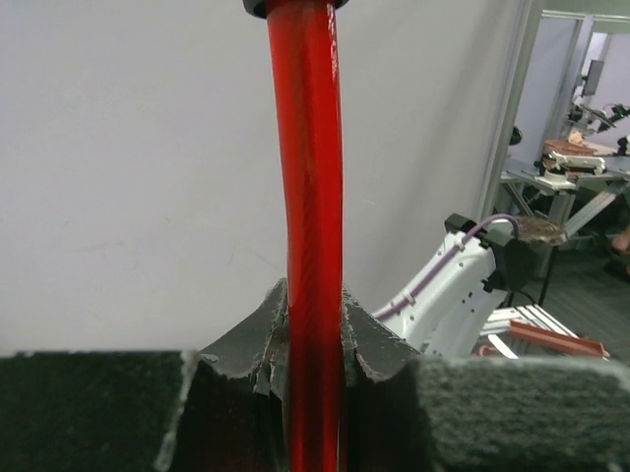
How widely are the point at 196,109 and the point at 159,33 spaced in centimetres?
11.8

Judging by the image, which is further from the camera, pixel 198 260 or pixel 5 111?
pixel 198 260

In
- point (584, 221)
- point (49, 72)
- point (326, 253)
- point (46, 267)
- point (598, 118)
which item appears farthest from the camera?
point (584, 221)

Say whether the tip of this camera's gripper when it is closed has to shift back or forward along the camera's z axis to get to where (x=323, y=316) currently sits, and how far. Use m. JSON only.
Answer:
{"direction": "back", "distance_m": 0.064}

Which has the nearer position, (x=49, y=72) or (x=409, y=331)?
(x=409, y=331)

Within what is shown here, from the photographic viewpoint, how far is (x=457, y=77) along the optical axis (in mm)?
716

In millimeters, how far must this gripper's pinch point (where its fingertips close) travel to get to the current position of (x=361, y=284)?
734

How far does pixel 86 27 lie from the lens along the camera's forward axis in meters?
0.55

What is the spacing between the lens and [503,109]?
0.76 meters

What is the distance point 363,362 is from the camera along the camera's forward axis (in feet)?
0.23

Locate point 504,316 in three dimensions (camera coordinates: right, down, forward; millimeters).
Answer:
(501, 203, 1017)

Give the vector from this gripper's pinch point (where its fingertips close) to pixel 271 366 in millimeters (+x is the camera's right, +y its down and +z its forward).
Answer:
(-9, 8, -71)

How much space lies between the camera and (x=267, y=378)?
7.3 centimetres

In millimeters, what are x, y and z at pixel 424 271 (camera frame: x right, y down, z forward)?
(142, 42, 501)

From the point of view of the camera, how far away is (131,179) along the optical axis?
66.0cm

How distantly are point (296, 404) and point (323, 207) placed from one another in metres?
0.04

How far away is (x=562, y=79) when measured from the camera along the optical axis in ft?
8.01

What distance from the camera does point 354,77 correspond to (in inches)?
26.41

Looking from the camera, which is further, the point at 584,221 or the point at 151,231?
the point at 584,221

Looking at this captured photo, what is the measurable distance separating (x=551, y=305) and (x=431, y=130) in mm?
2185

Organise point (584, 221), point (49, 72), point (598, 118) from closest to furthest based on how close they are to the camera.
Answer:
point (49, 72) < point (598, 118) < point (584, 221)

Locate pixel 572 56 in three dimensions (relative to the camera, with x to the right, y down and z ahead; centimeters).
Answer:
(160.2, -114.4, 238.0)

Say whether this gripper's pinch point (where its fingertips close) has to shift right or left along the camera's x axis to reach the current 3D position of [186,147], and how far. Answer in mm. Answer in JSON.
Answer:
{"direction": "left", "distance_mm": 220}

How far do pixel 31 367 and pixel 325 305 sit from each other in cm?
5.8

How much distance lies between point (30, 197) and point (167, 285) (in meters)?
0.27

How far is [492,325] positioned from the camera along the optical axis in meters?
0.98

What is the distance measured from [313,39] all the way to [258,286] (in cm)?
76.1
